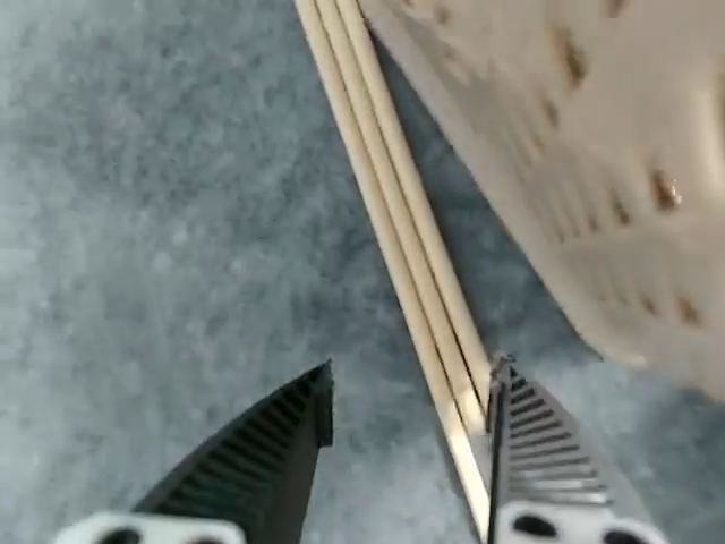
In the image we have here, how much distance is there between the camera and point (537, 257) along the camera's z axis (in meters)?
0.12

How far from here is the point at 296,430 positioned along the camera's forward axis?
99 millimetres

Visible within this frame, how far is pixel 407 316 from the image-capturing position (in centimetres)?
13.5

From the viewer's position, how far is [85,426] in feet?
0.54

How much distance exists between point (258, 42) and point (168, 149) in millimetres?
39

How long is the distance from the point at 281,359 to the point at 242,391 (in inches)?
0.63

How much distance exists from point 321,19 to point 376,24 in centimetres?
1.5

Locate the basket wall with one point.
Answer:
(589, 170)

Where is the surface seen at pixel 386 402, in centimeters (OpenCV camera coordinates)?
(0.7, 3.6, 14.1)

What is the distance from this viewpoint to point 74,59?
14.7cm

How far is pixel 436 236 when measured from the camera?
0.13 m

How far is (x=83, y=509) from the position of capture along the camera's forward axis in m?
0.17

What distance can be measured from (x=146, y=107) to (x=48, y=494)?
0.429 feet

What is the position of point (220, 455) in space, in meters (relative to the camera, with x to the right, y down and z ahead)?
(-0.025, 0.032, 0.090)

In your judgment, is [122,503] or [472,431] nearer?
[472,431]

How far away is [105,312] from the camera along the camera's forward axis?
0.16 meters

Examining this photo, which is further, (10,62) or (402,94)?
(10,62)

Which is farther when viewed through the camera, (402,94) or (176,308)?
(176,308)
